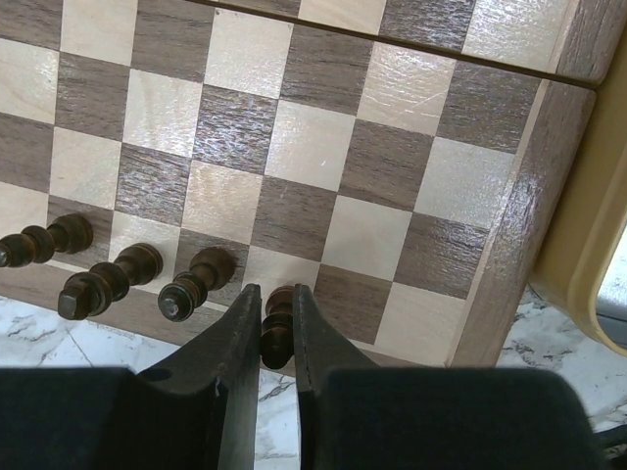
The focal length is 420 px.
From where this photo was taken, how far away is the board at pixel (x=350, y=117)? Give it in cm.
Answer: 16 cm.
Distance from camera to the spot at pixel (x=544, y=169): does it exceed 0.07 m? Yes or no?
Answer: Yes.
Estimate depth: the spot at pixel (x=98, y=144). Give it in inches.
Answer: 7 in.
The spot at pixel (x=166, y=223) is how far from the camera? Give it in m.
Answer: 0.18 m.
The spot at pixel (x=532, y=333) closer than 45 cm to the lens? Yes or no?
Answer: Yes.
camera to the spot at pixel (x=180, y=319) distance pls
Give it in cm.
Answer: 14 cm.
